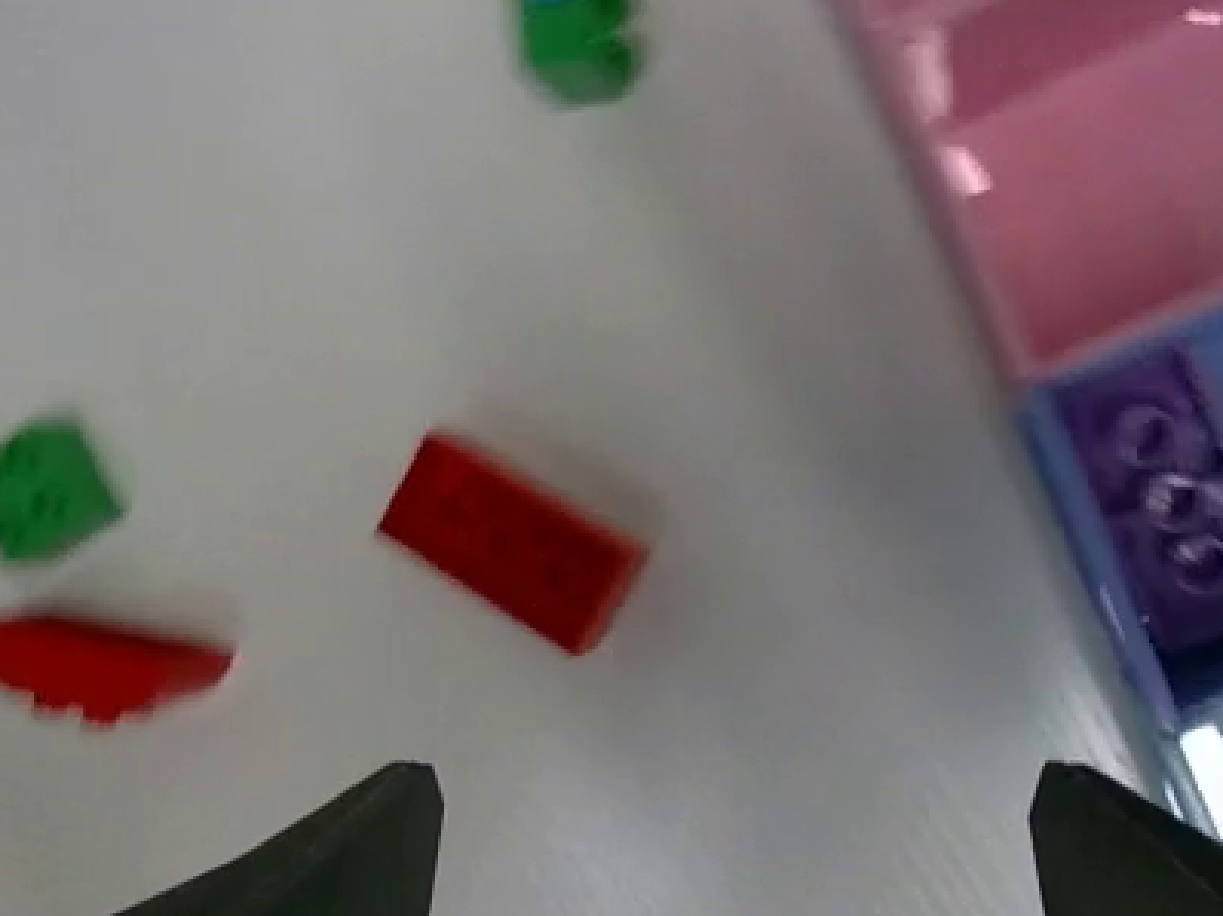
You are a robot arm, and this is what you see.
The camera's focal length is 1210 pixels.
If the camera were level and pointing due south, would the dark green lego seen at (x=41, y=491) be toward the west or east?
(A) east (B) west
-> A
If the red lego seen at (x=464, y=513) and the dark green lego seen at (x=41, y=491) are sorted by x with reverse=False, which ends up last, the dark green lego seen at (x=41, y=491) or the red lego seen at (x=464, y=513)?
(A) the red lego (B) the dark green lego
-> A
